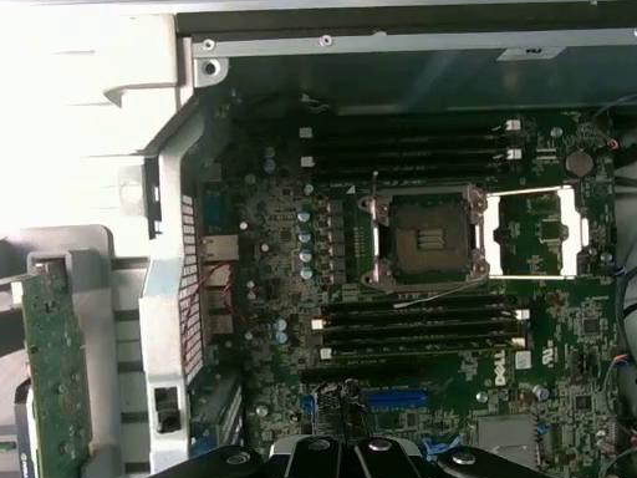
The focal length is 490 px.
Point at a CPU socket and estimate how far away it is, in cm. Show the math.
Position in the image: (427, 239)
Edges: (371, 240), (481, 236)
Size in the image = sqrt((481 - 371)**2 + (240 - 236)**2) = 110 px
Real size ~ 8.2 cm
Distance from the camera = focal length * real size / size in the image = 490 * 8.2 / 110 = 36.5 cm
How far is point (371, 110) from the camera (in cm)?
34.8
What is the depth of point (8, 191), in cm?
37.1
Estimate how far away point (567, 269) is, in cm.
32.0
